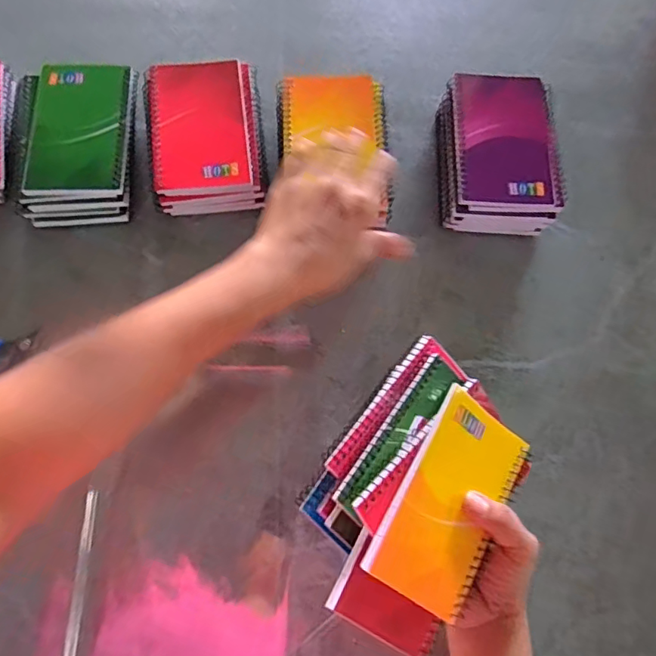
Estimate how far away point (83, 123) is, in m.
0.452
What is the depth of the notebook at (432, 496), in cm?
33.3
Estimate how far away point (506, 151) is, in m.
0.450
